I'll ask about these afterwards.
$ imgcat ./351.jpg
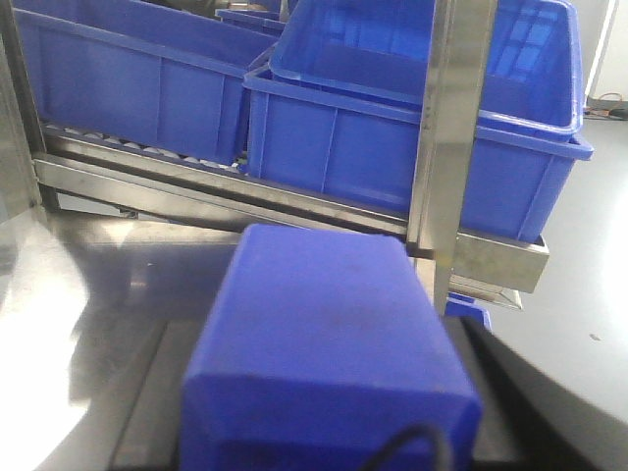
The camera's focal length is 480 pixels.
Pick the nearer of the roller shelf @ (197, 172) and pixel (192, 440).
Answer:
pixel (192, 440)
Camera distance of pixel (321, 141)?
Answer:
about 27.6 in
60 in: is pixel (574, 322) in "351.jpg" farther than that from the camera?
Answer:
yes
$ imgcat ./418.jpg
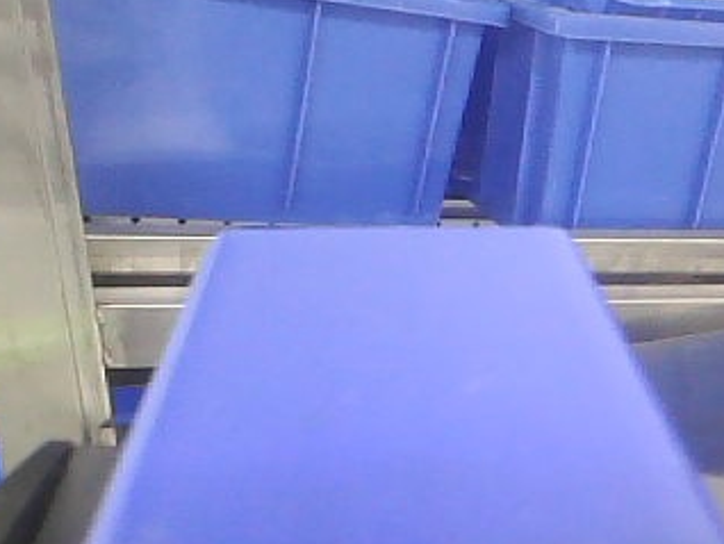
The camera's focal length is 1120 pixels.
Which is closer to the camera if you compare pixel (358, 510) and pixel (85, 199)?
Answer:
pixel (358, 510)
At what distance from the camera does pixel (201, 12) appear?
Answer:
about 27.7 in
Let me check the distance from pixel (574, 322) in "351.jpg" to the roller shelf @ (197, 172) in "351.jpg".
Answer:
about 65.1 in
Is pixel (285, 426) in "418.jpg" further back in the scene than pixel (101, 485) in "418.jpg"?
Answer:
no
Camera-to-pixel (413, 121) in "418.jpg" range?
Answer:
about 31.3 in
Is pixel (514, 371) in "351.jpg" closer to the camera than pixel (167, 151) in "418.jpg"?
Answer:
yes
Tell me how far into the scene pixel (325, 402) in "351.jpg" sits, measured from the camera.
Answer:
about 2.8 in
